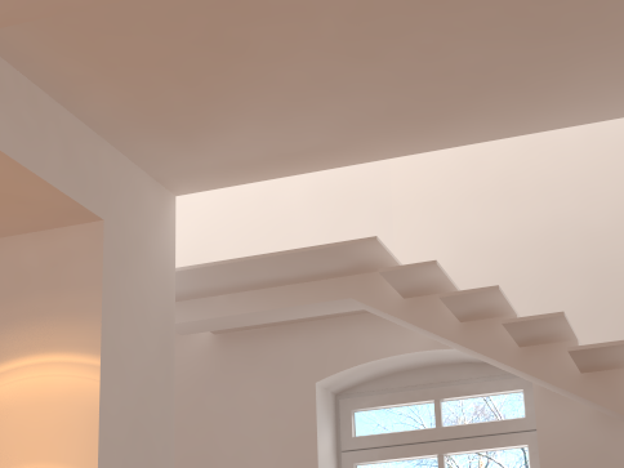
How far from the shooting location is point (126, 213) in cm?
559

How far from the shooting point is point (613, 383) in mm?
5506

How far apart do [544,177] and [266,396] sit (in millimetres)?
2123

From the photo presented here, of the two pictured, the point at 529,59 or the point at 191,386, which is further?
the point at 191,386

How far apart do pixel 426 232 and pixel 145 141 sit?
2.05m

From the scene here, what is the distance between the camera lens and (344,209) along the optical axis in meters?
7.14

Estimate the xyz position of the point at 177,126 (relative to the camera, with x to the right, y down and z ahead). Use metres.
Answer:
(-0.61, -0.49, 5.40)

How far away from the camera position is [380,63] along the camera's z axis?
4.89 m

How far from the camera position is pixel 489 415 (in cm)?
850

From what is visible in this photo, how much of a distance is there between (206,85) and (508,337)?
2.00m

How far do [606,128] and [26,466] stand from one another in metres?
3.78

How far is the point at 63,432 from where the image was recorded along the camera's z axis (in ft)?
16.6

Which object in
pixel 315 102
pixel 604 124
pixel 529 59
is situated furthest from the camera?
pixel 604 124

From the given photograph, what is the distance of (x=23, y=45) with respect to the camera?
4.74 meters

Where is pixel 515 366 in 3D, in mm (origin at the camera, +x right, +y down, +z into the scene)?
(1030, 672, 5717)

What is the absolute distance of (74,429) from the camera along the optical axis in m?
5.05

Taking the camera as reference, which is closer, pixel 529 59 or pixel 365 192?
pixel 529 59

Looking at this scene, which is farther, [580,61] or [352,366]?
[352,366]

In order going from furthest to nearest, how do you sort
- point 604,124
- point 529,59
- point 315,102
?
point 604,124, point 315,102, point 529,59

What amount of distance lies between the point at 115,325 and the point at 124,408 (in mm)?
378

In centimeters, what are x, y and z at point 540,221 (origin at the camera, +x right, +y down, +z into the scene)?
(134, -8, 665)

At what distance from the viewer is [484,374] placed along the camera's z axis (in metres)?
6.81

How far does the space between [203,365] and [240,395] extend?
1.09 ft
